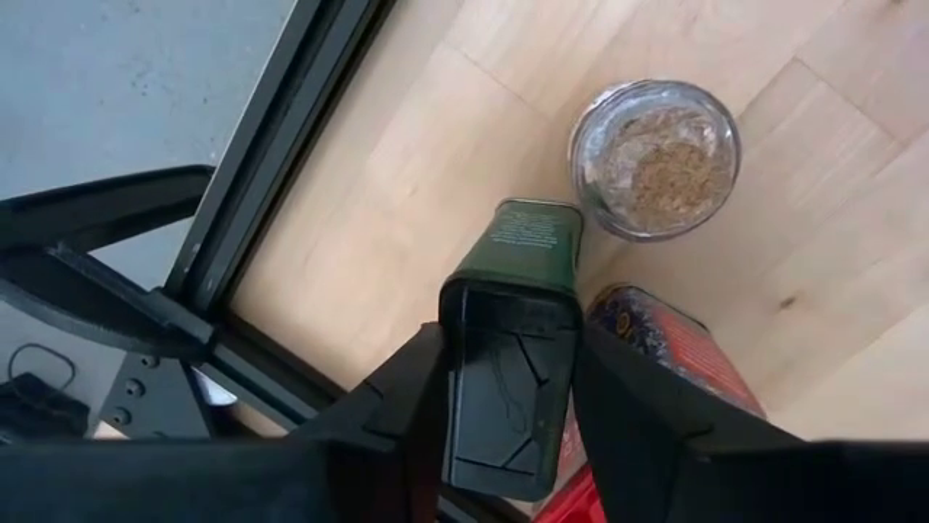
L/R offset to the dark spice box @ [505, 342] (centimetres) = 0.2 to the left
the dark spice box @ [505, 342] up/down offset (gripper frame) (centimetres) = 0.6 up
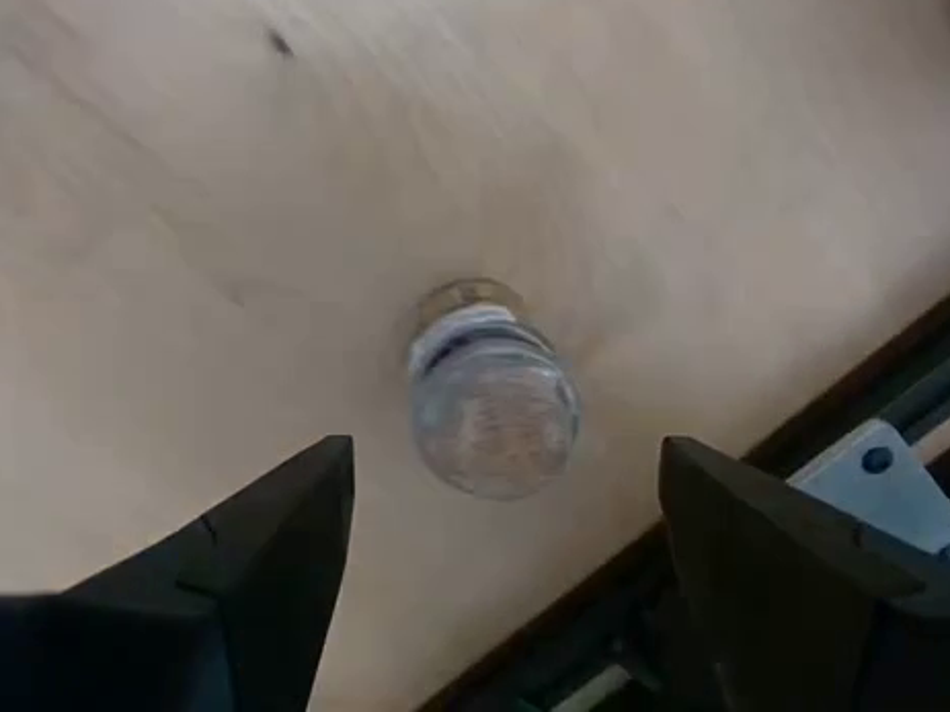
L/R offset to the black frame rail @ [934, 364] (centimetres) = 13.8 to the right
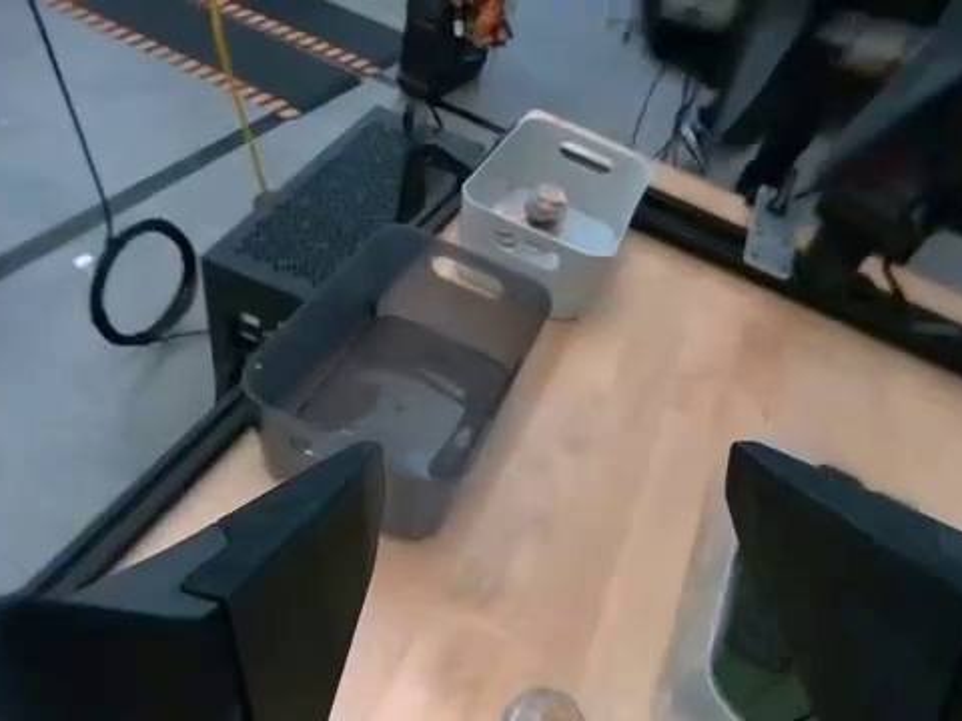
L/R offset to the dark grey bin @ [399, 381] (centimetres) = 8.1 to the left
